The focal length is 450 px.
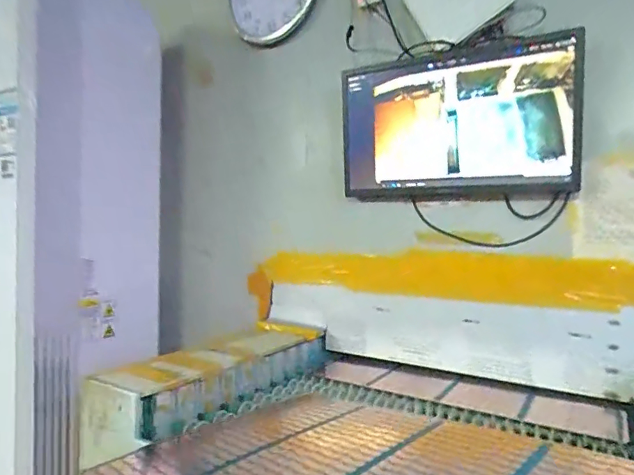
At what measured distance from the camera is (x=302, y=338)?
115.3cm

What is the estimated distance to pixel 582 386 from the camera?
88.9cm

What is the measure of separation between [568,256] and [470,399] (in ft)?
1.136

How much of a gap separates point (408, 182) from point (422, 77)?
0.226 m

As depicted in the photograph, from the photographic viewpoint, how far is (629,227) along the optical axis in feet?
2.488

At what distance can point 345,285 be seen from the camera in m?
1.165

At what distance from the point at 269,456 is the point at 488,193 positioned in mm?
672

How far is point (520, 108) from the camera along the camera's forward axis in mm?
891

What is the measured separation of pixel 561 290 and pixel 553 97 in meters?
0.379

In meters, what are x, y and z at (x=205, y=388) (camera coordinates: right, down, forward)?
(-0.210, 0.283, 0.850)

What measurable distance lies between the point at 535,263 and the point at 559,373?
22.5 cm

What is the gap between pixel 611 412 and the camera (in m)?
0.841

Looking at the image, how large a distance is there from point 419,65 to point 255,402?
30.04 inches

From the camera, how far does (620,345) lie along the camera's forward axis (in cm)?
86.0

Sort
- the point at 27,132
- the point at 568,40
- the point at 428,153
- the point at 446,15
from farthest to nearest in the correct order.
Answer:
the point at 27,132, the point at 446,15, the point at 428,153, the point at 568,40

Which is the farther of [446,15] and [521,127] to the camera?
[446,15]

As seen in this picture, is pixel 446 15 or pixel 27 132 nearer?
pixel 446 15

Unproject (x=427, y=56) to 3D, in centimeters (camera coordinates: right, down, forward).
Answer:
(23.0, -37.6, 94.2)

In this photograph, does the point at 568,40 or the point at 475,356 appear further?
the point at 475,356

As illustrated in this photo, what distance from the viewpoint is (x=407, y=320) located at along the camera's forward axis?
1087 millimetres

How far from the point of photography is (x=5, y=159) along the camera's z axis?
3.506ft

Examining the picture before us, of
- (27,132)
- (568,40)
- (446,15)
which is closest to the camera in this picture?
(568,40)

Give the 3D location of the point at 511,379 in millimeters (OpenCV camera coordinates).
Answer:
(412, 301, 958)
